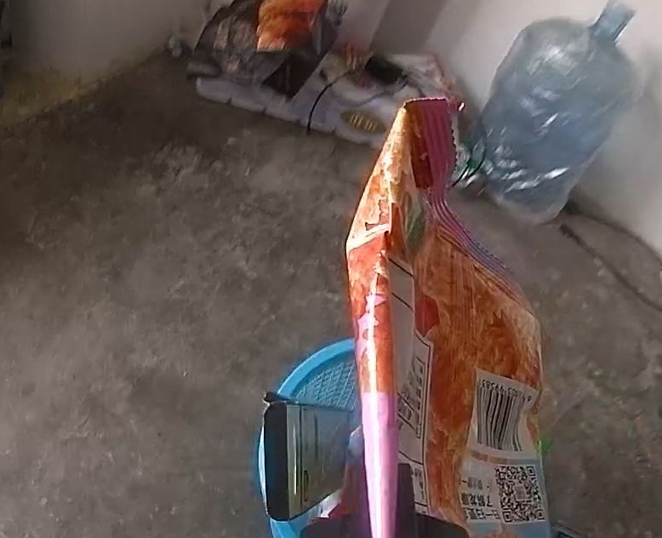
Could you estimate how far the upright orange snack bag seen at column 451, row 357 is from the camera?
13.9 cm
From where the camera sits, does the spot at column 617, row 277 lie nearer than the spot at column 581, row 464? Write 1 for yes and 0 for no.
0
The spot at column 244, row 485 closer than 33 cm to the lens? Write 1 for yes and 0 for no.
0
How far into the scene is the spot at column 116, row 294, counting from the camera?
69.6 cm
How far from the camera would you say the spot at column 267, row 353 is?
70.0 cm
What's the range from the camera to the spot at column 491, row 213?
103.1 cm
